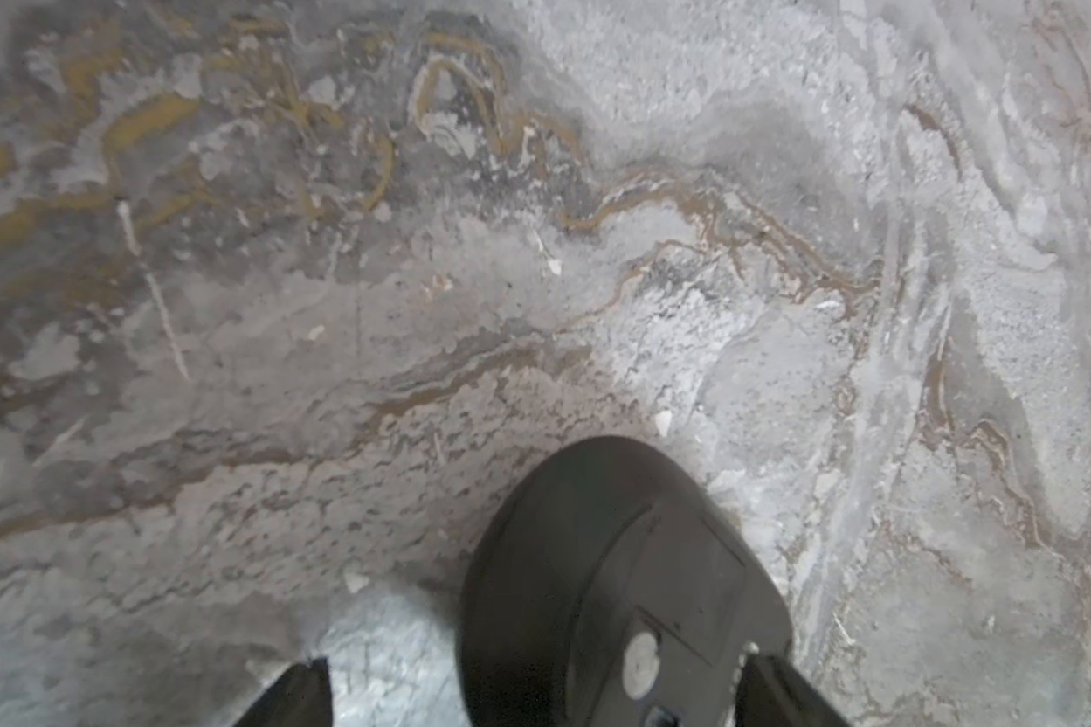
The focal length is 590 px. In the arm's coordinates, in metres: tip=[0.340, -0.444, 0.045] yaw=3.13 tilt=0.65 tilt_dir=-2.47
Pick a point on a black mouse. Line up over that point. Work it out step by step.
Black mouse: at (618, 628)
Where the gripper would land: (536, 679)
Error right in the image ≈ 0.014 m
Error up in the image ≈ 0.006 m
Image right, in the arm's axes = (cos(yaw), sin(yaw)) = (cos(3.13), sin(3.13)) = (-1.000, 0.012)
Image up, in the arm's axes = (-sin(yaw), cos(yaw)) = (-0.012, -1.000)
Move = error right × image right + error up × image up = 0.014 × (-1.000, 0.012) + 0.006 × (-0.012, -1.000) = (-0.014, -0.006) m
Goal = tip + move = (0.340, -0.444) + (-0.014, -0.006) = (0.326, -0.450) m
Length of the move = √((-0.014)² + (-0.006)²) = 0.015 m
Lined up to begin with (within 0.02 m)? 0.015 < 0.02, so yes
